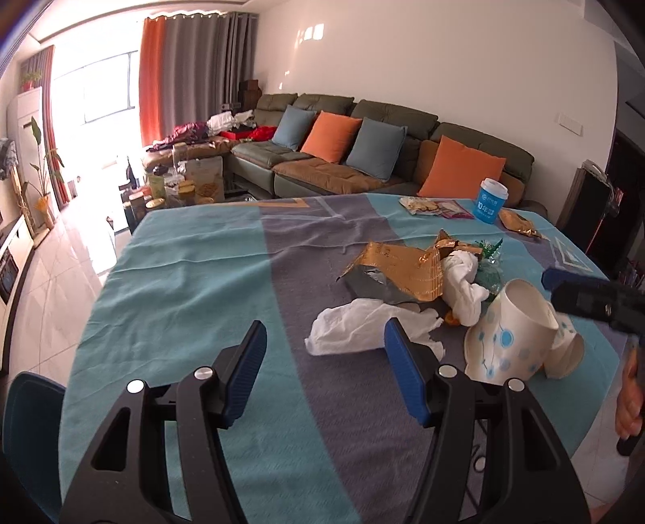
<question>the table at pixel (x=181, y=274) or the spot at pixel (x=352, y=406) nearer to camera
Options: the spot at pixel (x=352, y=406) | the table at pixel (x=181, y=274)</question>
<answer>the spot at pixel (x=352, y=406)</answer>
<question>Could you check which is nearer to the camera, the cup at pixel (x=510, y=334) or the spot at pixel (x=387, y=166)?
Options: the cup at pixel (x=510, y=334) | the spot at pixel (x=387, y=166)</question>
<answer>the cup at pixel (x=510, y=334)</answer>
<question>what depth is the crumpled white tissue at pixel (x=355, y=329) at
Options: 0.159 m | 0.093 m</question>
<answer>0.159 m</answer>
